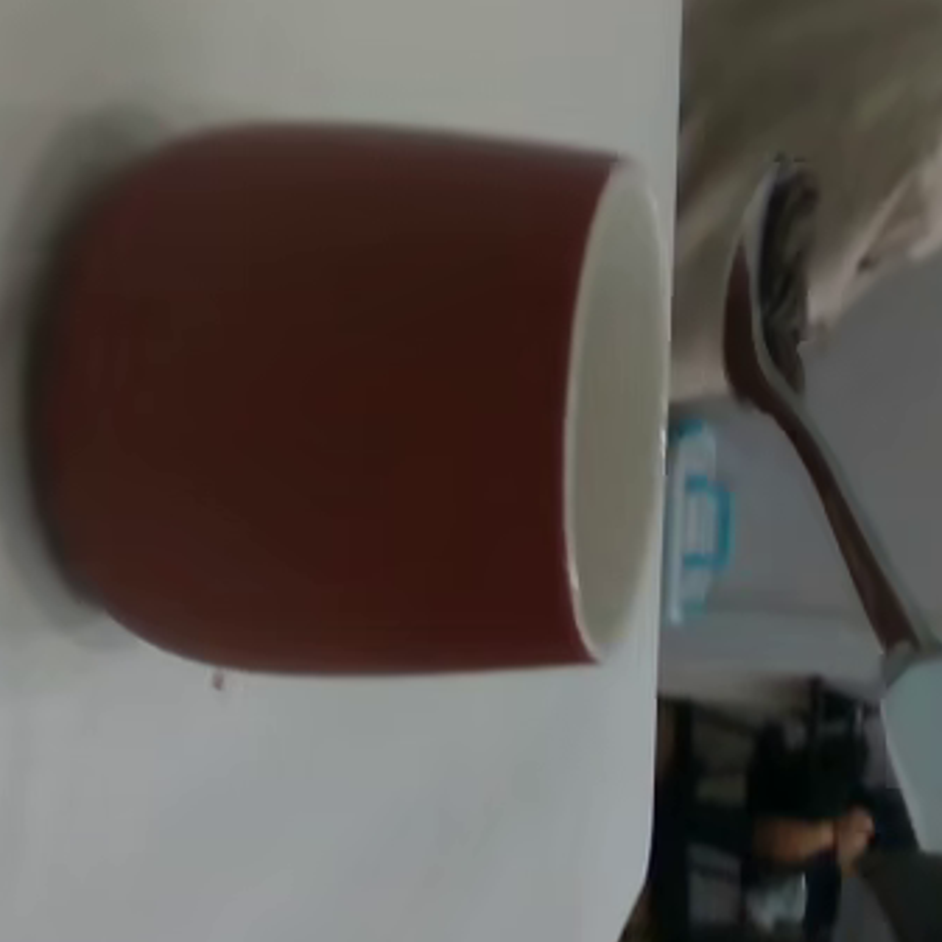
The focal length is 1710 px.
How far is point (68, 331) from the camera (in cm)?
26.1
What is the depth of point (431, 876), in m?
0.503
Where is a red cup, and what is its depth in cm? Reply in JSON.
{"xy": [345, 403], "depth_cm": 24.4}
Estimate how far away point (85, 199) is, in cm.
28.4
